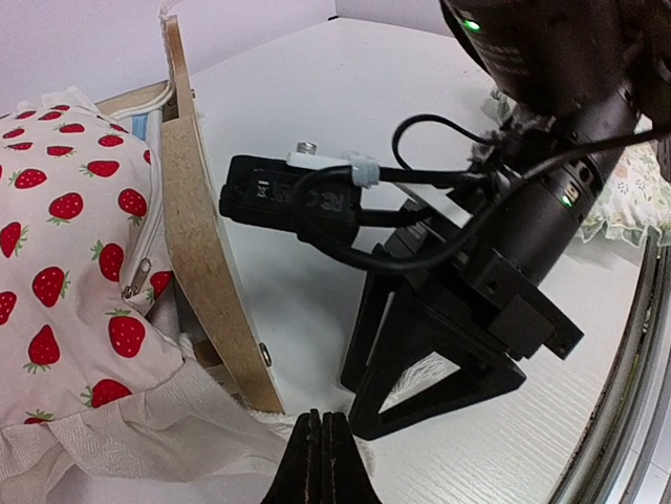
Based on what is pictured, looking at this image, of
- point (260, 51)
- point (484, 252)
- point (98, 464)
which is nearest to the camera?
point (484, 252)

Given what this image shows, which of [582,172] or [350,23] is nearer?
[582,172]

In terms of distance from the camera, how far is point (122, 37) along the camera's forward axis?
1.523 feet

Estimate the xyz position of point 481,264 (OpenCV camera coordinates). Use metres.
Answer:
(0.047, 0.005, 0.100)

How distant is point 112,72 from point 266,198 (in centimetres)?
57.4

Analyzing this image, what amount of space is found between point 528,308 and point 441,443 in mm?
107

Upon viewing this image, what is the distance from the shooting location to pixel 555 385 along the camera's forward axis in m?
0.173

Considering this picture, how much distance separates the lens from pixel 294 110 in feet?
1.365

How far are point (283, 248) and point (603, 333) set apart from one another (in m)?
0.241

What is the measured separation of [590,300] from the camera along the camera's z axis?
0.204 meters

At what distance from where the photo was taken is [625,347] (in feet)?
0.577

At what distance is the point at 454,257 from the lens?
0.108 m

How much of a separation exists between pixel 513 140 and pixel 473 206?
3.5cm

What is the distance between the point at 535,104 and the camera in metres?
0.103

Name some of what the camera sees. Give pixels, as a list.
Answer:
- footboard (204, 232)

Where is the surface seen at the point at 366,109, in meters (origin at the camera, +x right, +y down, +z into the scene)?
(0.048, -0.160, 0.399)

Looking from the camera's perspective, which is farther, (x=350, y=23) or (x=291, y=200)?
(x=350, y=23)

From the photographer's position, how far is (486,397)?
4.99 inches
